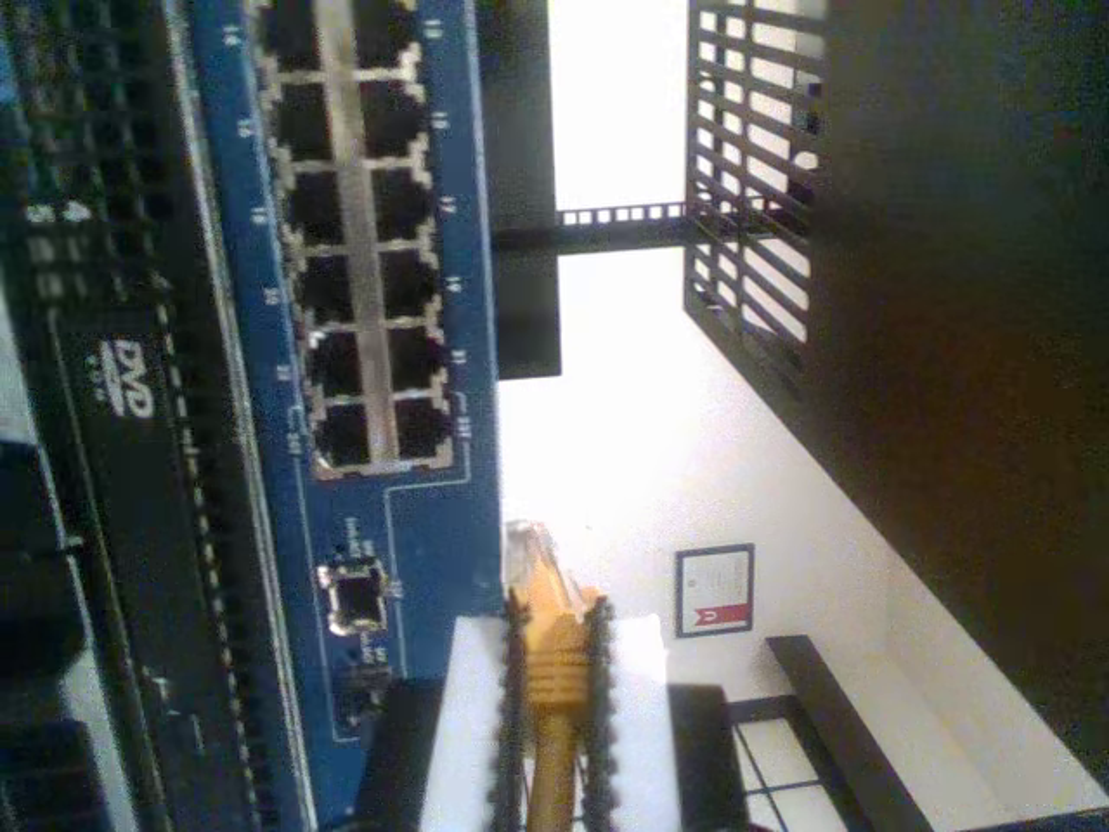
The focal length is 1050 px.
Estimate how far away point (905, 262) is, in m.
0.363
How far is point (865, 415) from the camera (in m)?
0.407
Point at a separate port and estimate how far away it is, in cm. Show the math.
Position in the image: (409, 278)
Opposite edges: (406, 252), (413, 314)
Span in pixels = √((413 - 406)² + (314 - 252)²) = 62 px
Real span ≈ 1.1 cm
Depth = focal length × real span / span in pixels = 1050 × 1.1 / 62 = 18.6 cm
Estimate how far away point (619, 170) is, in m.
2.778
